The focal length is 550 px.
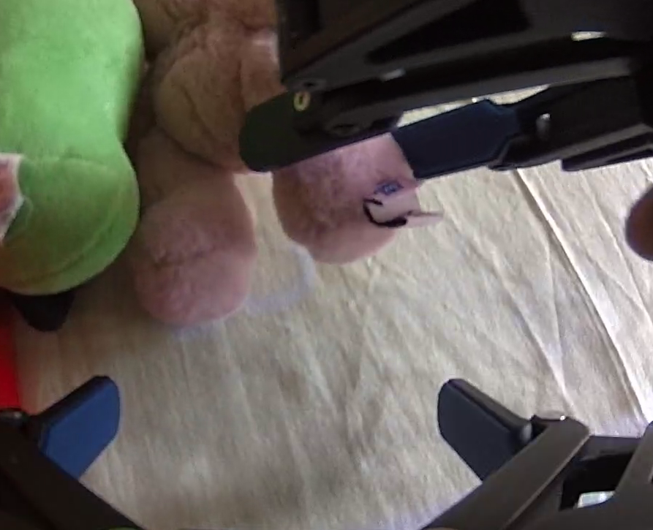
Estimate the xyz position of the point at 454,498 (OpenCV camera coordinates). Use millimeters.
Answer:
(40, 72, 154)

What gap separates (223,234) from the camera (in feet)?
0.498

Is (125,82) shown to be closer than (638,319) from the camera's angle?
Yes

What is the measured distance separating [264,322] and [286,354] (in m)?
0.013

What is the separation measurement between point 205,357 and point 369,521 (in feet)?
0.243

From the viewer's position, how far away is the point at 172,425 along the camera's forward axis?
16.2 centimetres

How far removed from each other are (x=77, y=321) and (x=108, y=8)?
0.107 meters

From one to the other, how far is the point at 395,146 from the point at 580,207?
0.100 metres

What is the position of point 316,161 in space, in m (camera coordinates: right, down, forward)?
(-0.002, -0.026, 0.134)

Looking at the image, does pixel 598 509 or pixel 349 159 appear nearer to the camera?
pixel 598 509

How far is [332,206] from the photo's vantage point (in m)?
0.136

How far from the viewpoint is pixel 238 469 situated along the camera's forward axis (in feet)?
0.516

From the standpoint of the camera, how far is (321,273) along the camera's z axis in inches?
7.35

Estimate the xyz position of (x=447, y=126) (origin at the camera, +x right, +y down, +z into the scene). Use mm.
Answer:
(34, -38, 146)

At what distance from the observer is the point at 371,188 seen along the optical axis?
137 mm

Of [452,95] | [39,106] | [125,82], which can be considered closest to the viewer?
[452,95]

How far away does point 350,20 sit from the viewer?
0.069m

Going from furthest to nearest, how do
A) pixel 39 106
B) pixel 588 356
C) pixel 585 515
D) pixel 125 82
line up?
pixel 588 356 → pixel 125 82 → pixel 39 106 → pixel 585 515

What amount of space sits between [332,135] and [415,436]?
97 mm

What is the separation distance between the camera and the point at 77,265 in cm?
12.7

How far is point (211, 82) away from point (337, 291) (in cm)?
8.0

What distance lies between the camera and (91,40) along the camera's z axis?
0.452ft
